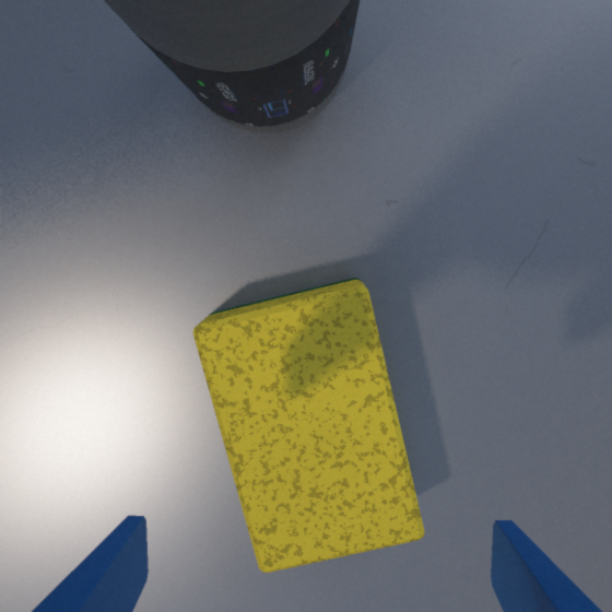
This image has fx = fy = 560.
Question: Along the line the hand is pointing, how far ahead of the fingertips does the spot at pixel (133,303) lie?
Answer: About 8.6 cm

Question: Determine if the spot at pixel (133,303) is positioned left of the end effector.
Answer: Yes

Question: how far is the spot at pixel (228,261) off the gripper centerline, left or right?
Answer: Left 3.2 cm

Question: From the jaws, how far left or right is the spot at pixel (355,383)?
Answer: Right 1.2 cm

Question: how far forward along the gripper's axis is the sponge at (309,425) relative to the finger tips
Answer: About 5.9 cm

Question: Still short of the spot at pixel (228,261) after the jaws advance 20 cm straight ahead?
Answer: No

